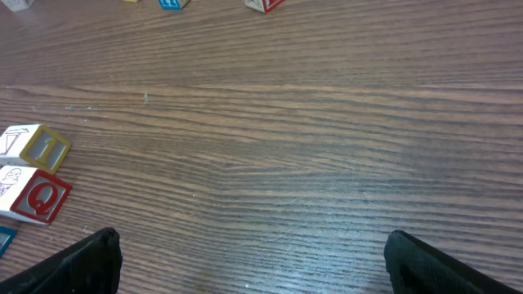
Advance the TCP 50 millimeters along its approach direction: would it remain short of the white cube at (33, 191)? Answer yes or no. Yes
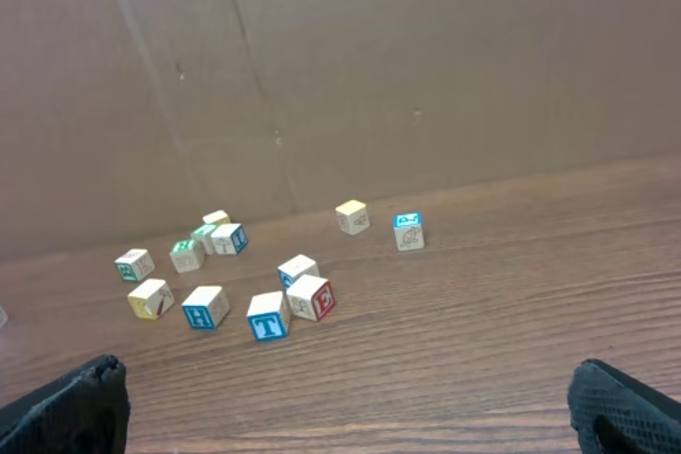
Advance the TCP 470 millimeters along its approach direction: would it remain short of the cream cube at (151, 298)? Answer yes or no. No
